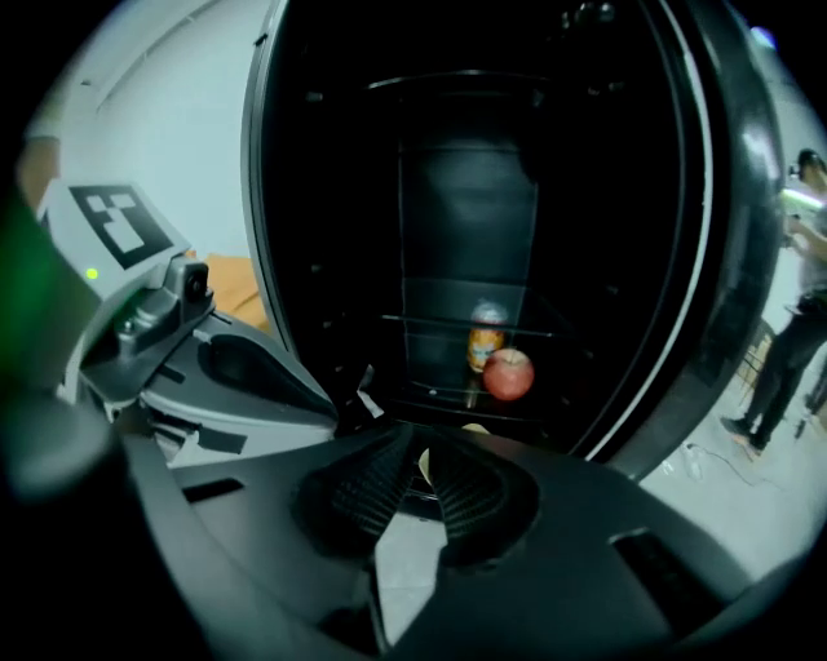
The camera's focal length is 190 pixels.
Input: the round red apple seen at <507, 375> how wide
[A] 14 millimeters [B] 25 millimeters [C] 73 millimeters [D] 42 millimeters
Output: C
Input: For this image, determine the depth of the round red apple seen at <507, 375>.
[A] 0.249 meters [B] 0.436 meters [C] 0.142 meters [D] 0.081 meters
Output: A
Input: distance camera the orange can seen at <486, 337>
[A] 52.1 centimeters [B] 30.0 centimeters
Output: B
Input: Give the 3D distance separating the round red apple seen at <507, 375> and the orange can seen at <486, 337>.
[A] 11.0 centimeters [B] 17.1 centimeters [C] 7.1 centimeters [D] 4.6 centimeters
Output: C
